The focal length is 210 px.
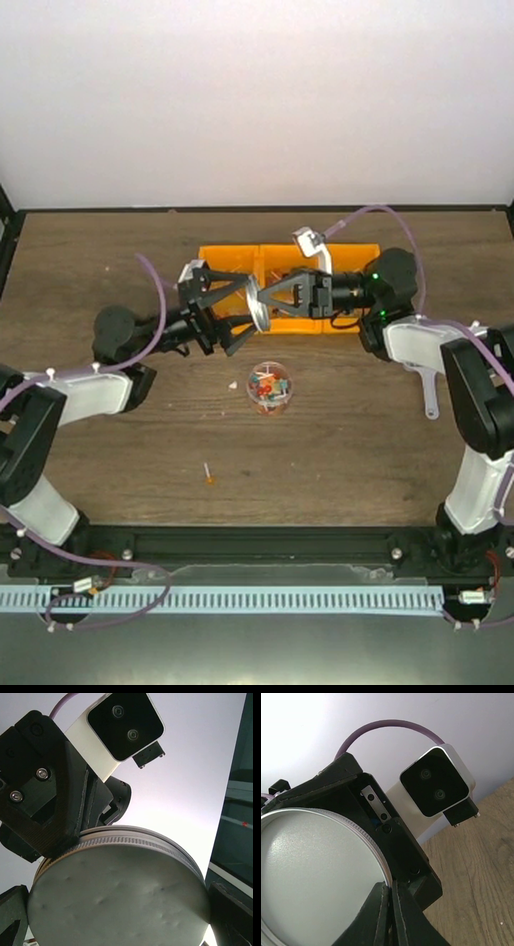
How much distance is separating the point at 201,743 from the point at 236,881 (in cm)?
156.4

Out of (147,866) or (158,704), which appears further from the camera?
(158,704)

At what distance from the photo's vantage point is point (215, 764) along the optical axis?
2.669ft

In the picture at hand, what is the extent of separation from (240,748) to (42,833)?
2883 millimetres

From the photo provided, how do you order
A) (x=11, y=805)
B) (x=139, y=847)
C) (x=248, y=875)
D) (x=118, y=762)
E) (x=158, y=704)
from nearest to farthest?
(x=139, y=847)
(x=11, y=805)
(x=118, y=762)
(x=158, y=704)
(x=248, y=875)

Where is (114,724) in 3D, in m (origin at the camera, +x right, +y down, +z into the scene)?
(-0.008, -0.067, 0.146)

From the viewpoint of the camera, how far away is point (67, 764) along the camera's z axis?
0.11 m

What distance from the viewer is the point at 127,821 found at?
755mm

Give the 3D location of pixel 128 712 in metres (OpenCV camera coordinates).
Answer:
(0.001, -0.073, 0.141)

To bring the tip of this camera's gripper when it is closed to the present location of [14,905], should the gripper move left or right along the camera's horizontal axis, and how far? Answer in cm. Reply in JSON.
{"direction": "left", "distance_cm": 4.1}

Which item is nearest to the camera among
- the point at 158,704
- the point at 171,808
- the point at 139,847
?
the point at 139,847

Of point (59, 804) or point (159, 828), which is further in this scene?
point (159, 828)

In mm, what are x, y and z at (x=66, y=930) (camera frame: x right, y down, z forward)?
(-26, 49, 88)

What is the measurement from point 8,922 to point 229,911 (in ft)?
0.28

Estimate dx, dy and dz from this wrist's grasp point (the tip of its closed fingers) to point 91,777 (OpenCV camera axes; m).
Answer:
(-0.019, -0.062, 0.035)

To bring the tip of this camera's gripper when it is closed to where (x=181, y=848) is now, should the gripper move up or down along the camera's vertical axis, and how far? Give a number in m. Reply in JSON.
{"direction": "up", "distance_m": 0.022}

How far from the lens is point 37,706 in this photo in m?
0.58

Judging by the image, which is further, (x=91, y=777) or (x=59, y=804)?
(x=91, y=777)

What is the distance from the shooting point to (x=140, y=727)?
146mm

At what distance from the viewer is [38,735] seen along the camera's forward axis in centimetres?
12.7

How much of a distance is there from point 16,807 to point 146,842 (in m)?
0.09

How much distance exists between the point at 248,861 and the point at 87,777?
264.6cm

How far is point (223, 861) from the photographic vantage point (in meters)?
2.64

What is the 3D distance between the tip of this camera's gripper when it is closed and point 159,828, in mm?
718

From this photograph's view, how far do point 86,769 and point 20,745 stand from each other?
49 mm

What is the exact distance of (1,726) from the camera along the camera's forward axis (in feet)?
1.85

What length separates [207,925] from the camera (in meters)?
0.09
